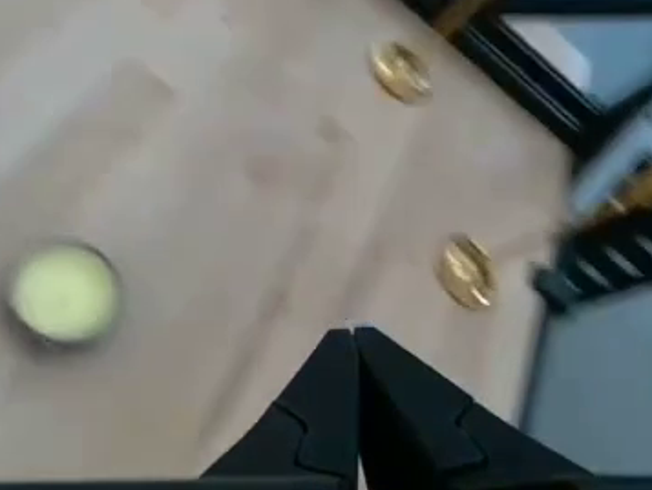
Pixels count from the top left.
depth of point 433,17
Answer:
639 mm
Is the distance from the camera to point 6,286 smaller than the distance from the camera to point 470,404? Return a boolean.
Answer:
False
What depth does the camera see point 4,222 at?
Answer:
344 mm
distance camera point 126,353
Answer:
354 mm
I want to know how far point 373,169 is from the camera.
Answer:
520 mm
